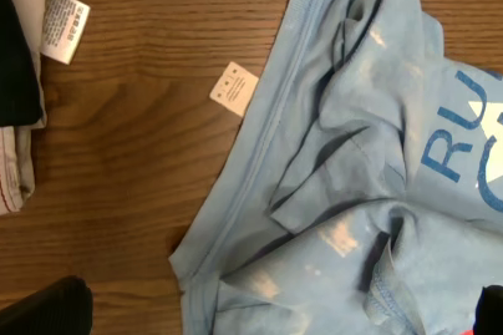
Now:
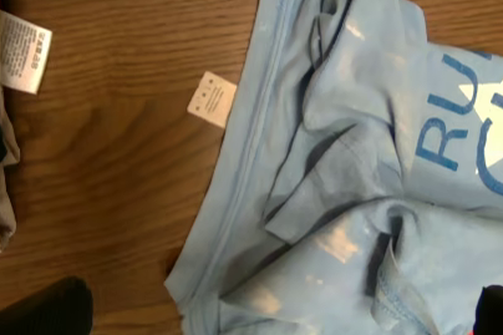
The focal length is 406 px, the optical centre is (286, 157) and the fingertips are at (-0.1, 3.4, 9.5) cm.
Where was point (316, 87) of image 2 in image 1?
[335, 88]
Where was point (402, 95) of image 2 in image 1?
[415, 104]
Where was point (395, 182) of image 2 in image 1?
[399, 186]
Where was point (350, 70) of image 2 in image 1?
[369, 75]
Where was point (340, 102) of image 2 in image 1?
[356, 104]
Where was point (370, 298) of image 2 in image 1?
[363, 293]
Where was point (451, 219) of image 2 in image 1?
[449, 227]
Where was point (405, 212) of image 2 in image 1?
[406, 214]
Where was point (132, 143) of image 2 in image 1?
[153, 121]
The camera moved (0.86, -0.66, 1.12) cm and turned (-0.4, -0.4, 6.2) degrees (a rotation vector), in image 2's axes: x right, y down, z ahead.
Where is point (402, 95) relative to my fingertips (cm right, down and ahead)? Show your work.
Match in image 1: (415, 104)
Lens distortion: small, but the shift is too small to rely on once the turn is undone
Depth ≈ 23.0 cm
Right of the camera = (x - centre x) × depth / focal length = (402 - 286) × 23.0 / 406 = 6.6 cm
Down from the camera = (y - centre y) × depth / focal length = (95 - 157) × 23.0 / 406 = -3.5 cm
Offset = (right, down, depth) - fingertips = (6.6, -3.5, 23.0) - (-0.1, 3.4, 9.5) = (6.7, -6.9, 13.5) cm
Would closing now pinch that exact spot? no
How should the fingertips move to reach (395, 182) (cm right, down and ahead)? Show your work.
Match in image 1: (399, 186)
Lens distortion: small
Corrected for the turn = (399, 186) rotated by (0.4, 0.4, -6.2) degrees = (404, 171)
Disparity in y = 171 - 182 = -11 px
Pixels from centre = 171 - 157 = 14 px
Depth = (focal length × move down - pixels from centre × move ahead) / disparity = (406 × (-0.66) - 14 × 1.12) / (-11) = (-267.96 - 15.68) / (-11) = -283.64 / (-11) = 25.8 cm
Right of the camera = (x - centre x) × depth / focal length = (395 - 286) × 25.8 / 406 = 6.9 cm
Down from the camera = (y - centre y) × depth / focal length = (182 - 157) × 25.8 / 406 = 1.6 cm
Offset = (right, down, depth) - fingertips = (6.9, 1.6, 25.8) - (-0.1, 3.4, 9.5) = (7.0, -1.8, 16.3) cm
Would closing now pinch that exact spot? no
